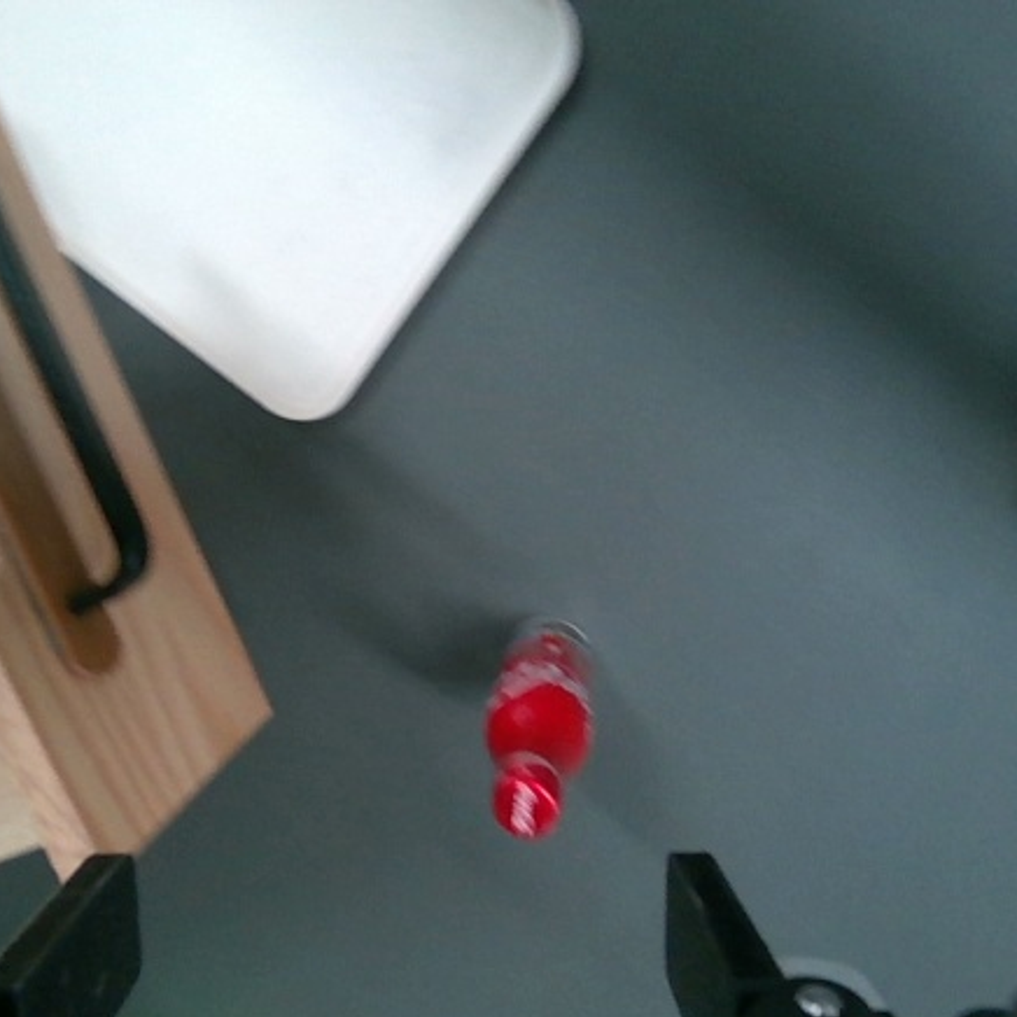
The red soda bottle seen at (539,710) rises 19.1 cm from the tabletop.
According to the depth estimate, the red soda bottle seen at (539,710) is 41.7 cm from the camera.
